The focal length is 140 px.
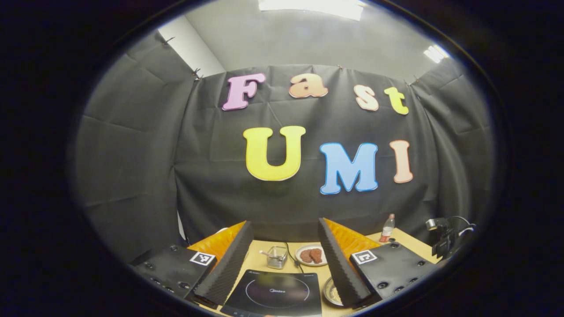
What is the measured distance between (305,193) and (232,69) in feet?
10.955

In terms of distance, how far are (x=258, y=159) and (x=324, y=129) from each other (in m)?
0.460

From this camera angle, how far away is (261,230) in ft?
2.553

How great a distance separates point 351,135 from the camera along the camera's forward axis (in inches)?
32.40

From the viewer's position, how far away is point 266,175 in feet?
2.646

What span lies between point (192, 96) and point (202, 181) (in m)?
0.840

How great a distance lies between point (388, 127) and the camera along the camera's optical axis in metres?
0.806

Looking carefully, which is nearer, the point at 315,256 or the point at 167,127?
the point at 315,256

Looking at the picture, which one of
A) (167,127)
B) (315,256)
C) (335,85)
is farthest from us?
(335,85)

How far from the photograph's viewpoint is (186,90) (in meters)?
0.892

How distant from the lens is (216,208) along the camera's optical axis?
0.810 metres

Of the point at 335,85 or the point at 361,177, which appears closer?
the point at 361,177

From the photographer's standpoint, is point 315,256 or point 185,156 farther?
point 185,156

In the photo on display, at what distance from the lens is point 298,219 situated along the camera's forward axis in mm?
772

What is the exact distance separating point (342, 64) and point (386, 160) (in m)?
2.533

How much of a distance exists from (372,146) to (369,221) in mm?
575

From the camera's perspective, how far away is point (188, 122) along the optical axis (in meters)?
0.895

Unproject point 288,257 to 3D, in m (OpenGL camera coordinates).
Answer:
(0.041, -0.594, -0.590)

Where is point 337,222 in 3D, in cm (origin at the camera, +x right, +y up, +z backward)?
(34.9, -44.1, -75.1)

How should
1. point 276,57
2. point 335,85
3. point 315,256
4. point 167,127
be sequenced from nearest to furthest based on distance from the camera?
1. point 315,256
2. point 167,127
3. point 335,85
4. point 276,57

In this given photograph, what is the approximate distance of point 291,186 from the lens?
80.1cm

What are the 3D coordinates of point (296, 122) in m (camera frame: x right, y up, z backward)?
(0.098, 0.271, -0.859)

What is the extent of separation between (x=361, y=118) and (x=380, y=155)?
317 millimetres
